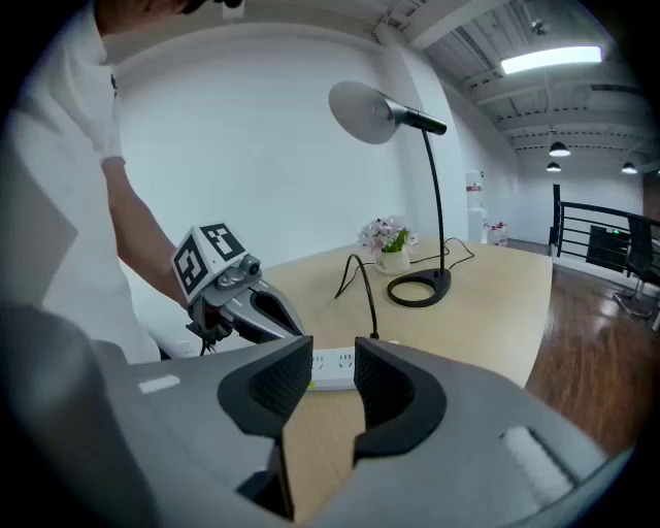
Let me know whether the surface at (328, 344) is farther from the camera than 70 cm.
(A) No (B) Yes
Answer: A
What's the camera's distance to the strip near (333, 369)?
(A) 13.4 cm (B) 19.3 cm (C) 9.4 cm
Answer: B
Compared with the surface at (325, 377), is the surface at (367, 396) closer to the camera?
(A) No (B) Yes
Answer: B
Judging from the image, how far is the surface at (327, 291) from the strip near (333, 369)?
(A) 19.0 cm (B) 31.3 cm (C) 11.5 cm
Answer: B
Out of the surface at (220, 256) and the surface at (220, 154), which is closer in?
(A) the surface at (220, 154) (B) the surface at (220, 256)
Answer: B
